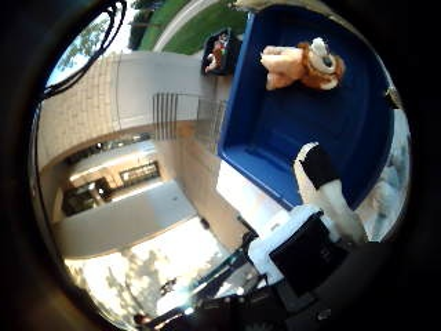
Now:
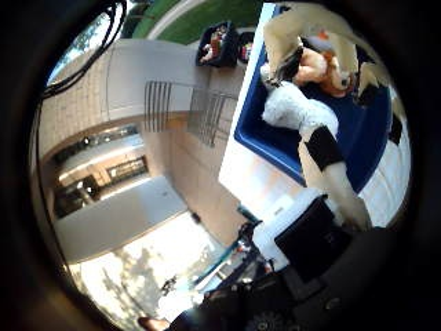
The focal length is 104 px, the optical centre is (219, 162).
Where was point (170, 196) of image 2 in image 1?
[180, 201]
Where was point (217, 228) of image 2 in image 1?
[224, 234]
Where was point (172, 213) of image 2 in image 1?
[182, 217]
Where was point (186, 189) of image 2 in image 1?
[196, 195]
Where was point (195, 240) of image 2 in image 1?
[203, 245]
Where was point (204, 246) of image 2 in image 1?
[212, 251]
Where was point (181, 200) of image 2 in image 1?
[190, 205]
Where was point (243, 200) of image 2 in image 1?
[241, 211]
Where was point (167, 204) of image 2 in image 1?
[177, 209]
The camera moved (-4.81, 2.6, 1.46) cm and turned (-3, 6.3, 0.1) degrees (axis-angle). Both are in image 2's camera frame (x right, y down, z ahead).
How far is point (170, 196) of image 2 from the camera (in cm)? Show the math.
Same point in image 1: (180, 201)
Lens distortion: too large to triangulate
Estimated depth: about 336.2 cm
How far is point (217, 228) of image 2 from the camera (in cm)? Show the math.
Same point in image 1: (224, 234)
Lens distortion: too large to triangulate
Estimated depth: about 228.4 cm
